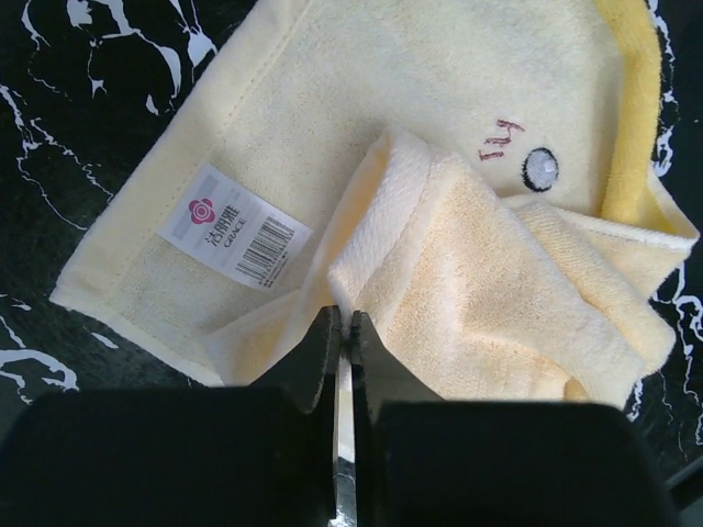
Query: Tell me how far it is between the point at x=85, y=119 and the point at x=687, y=98.
A. 54.6 cm
B. 25.7 cm
C. 116.3 cm
D. 12.1 cm
Result: B. 25.7 cm
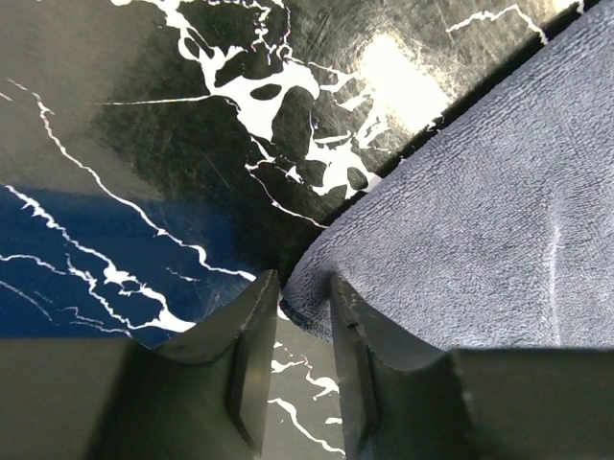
Query: Tell me how far it is between the point at x=412, y=102 and the point at x=507, y=34.
A. 2.2 cm
B. 5.2 cm
C. 3.4 cm
Result: C. 3.4 cm
